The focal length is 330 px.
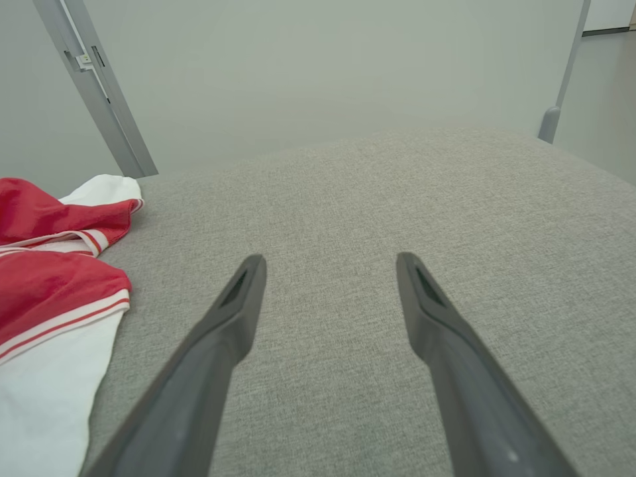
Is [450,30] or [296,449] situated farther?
[450,30]

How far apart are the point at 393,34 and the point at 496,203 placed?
518 mm

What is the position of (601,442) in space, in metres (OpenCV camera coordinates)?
(0.130, 0.094, 0.144)

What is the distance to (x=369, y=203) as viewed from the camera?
0.295 m

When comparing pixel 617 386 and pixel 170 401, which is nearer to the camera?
pixel 170 401

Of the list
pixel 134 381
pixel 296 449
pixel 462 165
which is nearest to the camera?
pixel 296 449

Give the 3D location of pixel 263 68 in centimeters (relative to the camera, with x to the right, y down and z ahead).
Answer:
(-10.6, -33.2, 63.4)

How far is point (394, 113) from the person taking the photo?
2.405 feet

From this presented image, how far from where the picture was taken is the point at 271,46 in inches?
24.21

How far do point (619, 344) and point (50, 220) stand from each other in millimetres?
409

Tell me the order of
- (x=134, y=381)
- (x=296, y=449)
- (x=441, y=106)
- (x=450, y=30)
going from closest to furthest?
1. (x=296, y=449)
2. (x=134, y=381)
3. (x=450, y=30)
4. (x=441, y=106)

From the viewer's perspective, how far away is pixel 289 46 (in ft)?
2.033

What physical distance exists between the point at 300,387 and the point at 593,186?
0.320 metres

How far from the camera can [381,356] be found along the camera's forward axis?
183 mm

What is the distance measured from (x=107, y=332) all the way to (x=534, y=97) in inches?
37.45

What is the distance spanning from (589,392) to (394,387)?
98 mm

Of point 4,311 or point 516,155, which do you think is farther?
point 516,155

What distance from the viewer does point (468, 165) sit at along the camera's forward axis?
13.33 inches

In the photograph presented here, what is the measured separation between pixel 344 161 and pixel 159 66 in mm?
462

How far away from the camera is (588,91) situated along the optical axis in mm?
1934

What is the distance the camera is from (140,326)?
21.1 centimetres

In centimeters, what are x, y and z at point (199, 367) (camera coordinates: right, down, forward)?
(-2.5, 2.7, 6.9)

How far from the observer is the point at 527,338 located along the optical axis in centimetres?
18.3
